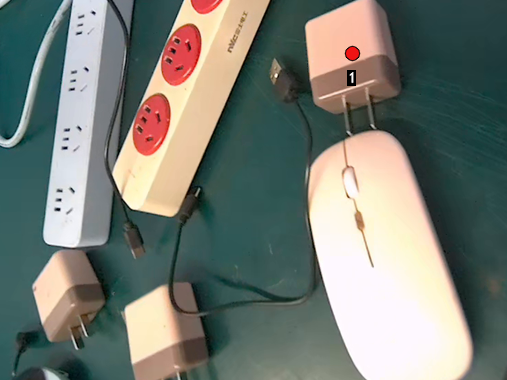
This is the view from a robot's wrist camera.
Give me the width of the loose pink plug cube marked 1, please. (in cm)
4.3
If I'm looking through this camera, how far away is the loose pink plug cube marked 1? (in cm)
23.0
